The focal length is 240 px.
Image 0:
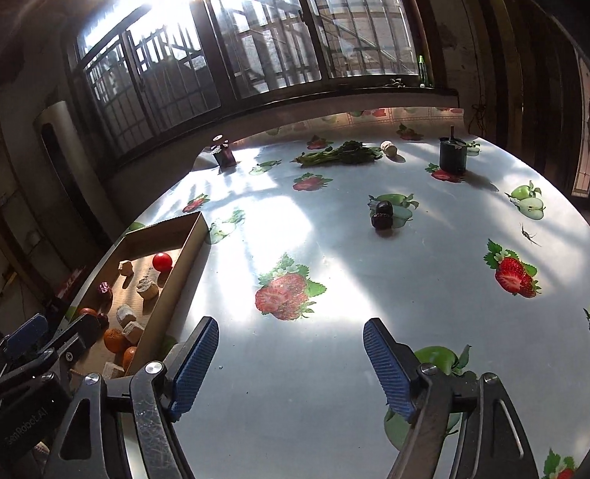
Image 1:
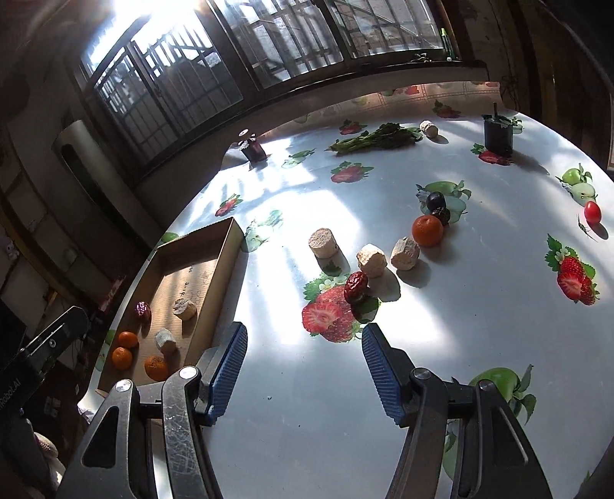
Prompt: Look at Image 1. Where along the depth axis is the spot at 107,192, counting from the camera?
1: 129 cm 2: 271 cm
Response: 1: 129 cm

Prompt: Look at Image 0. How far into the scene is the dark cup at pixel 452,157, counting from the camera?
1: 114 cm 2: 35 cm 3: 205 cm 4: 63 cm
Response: 2: 35 cm

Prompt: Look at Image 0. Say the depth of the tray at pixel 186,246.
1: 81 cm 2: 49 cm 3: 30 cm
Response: 3: 30 cm

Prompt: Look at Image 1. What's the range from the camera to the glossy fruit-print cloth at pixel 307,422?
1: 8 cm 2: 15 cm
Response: 2: 15 cm

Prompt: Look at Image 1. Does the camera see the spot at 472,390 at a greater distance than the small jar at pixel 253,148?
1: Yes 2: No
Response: 2: No

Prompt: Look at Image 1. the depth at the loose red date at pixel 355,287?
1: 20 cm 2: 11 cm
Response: 1: 20 cm

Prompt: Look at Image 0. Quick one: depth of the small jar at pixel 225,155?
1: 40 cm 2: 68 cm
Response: 2: 68 cm

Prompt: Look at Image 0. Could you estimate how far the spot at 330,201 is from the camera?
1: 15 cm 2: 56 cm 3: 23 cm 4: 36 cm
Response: 4: 36 cm

